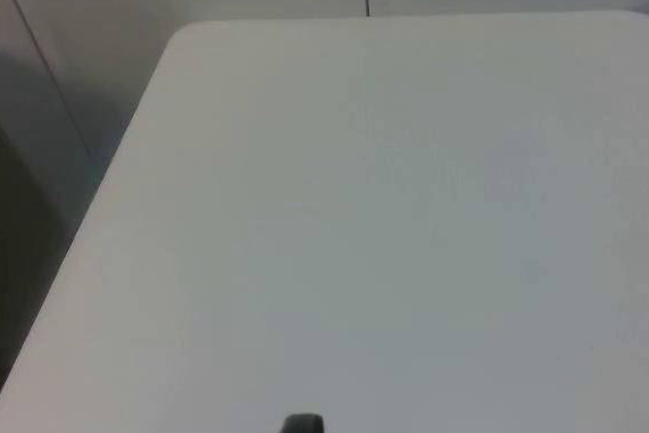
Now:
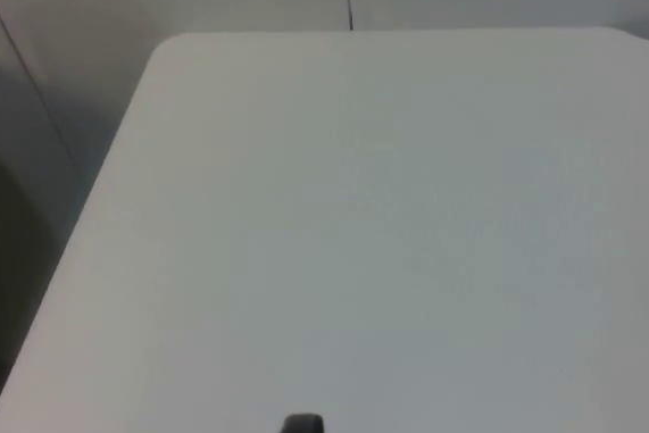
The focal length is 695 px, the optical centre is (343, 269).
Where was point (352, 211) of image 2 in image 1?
[368, 188]
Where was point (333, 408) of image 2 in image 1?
[349, 378]
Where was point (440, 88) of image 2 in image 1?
[457, 70]
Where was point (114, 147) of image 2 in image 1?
[129, 129]
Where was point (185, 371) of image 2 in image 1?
[199, 342]
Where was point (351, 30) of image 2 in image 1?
[367, 16]
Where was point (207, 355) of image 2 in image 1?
[221, 327]
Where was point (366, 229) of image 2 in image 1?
[382, 204]
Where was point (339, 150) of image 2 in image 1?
[355, 130]
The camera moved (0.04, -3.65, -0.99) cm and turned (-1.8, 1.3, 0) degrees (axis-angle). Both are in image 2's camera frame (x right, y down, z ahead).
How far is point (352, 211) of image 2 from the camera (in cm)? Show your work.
Same point in image 1: (368, 188)
Lens distortion: small
With the camera's turn undone = (368, 188) rotated by (1.8, -1.3, 0) degrees = (352, 166)
Shift in y = 166 − 211 = -45 px
Pixels from centre = 166 − 269 = -103 px
Depth = (focal length × move down − pixels from centre × move ahead) ÷ shift = (695 × (-3.65) − (-103) × (-0.99)) ÷ (-45) = (-2536.75 − 101.97) ÷ (-45) = -2638.72 ÷ (-45) = 58.6 cm
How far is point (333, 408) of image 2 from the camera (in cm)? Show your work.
Same point in image 1: (349, 378)
Lens distortion: small
With the camera's turn undone = (349, 378) rotated by (1.8, -1.3, 0) degrees = (333, 356)
Shift in y = 356 − 408 = -52 px
Pixels from centre = 356 − 269 = 87 px
Depth = (focal length × move down − pixels from centre × move ahead) ÷ shift = (695 × (-3.65) − 87 × (-0.99)) ÷ (-52) = (-2536.75 − (-86.13)) ÷ (-52) = -2450.62 ÷ (-52) = 47.1 cm
